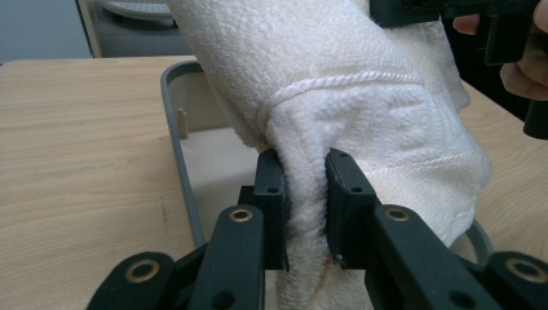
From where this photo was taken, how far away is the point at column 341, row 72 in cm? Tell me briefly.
Its depth is about 10.5 centimeters.

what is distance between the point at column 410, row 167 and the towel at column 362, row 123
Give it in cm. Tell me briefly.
About 3.4 centimeters.

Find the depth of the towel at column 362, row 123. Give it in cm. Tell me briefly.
Somewhere near 11.2 centimeters.

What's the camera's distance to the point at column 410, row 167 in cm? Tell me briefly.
Somewhere near 12.5 centimeters.

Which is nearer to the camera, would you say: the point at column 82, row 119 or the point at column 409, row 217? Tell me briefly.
That would be the point at column 409, row 217.

